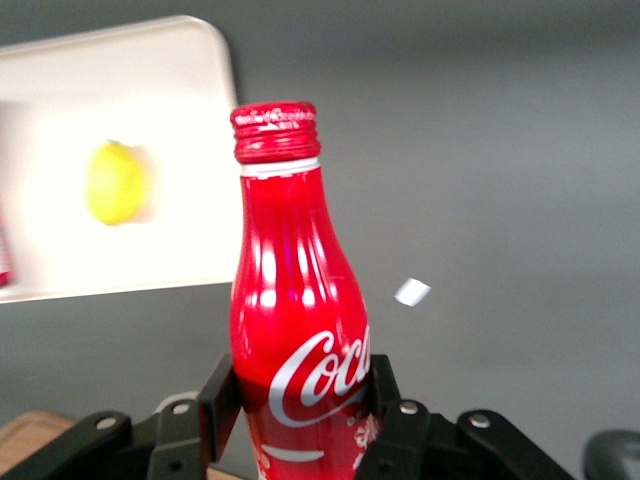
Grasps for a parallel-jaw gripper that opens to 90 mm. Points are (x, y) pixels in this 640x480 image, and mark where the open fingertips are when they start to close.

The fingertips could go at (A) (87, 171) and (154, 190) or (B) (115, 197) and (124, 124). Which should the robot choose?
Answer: A

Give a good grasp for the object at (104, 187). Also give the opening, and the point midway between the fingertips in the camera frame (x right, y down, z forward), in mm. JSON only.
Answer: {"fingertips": [[101, 142], [124, 229]], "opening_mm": 90, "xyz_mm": [-217, -56, 393]}

